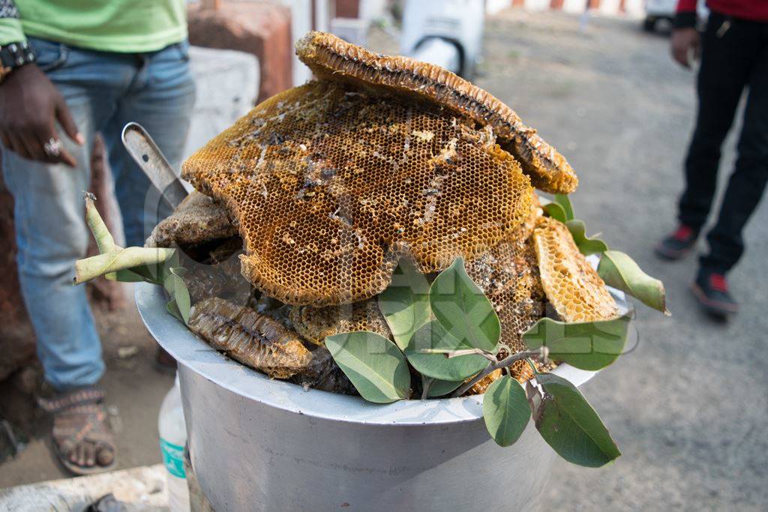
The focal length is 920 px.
How far is the leafy branch at pixel x=471, y=356 from where the picture was taken in feet? Answer in a sentence.

The depth at the leafy branch at pixel x=471, y=356 is 2.8 feet.

How far away does the brown leather sandal at pixel x=82, y=430 sit from the point where this was shot in feet? Answer in a sentence.

Measured from the camera, the brown leather sandal at pixel x=82, y=430 is 5.1 feet away.

please estimate depth for pixel x=9, y=67
Answer in feet. Answer in a sentence.

Seen from the camera, pixel x=9, y=67 lies at a depth of 4.1 feet.

The pot rim closer than the black sneaker at pixel x=714, y=294? Answer yes or no.

Yes.

Could you estimate how far pixel x=740, y=339 is from the camera in feet? Tell me briefly.

The camera is separated from pixel x=740, y=339 by 6.7 feet.

